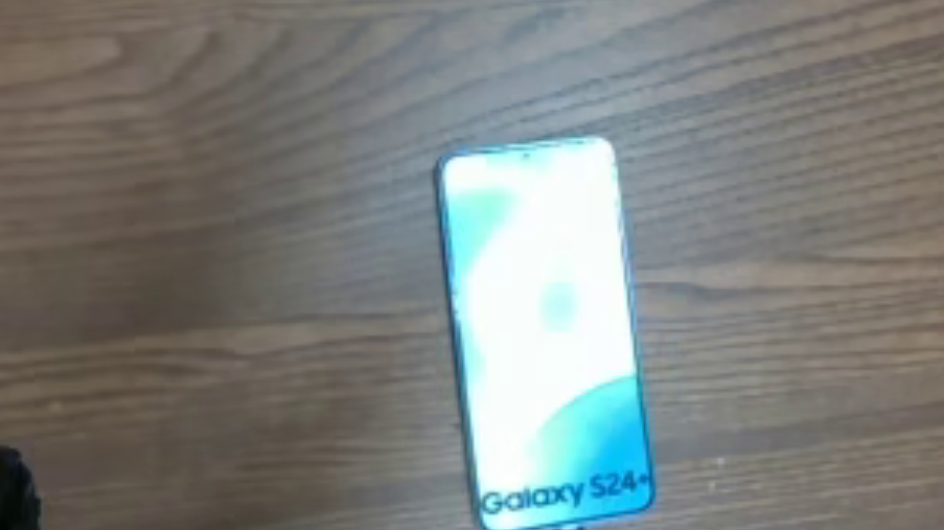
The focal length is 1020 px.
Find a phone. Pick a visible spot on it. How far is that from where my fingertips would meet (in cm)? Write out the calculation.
Where the fingertips would meet: pixel (529, 506), depth: about 9.5 cm
Phone: pixel (540, 283), depth: about 42.8 cm
Forward = object depth - fingertip depth = 42.8 - 9.5 = 33.3 cm
Right of the fingertips: about 0.2 cm
Down from the fingertips: about 2.4 cm
Straight-line distance = sqrt(forward^2 + right^2 + down^2) = sqrt(33.3^2 + 0.2^2 + 2.4^2) = 33.4 cm
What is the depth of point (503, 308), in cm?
42.4
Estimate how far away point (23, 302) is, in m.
0.402
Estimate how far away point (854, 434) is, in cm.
45.1
